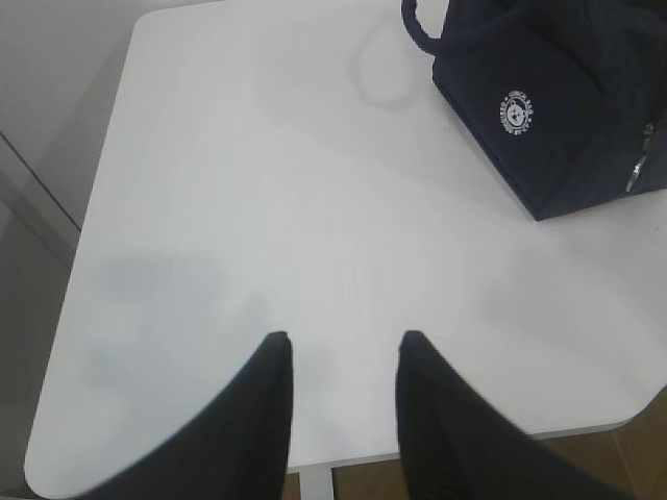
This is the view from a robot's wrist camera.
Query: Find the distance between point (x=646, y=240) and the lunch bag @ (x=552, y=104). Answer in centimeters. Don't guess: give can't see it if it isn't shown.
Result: roughly 13 centimeters
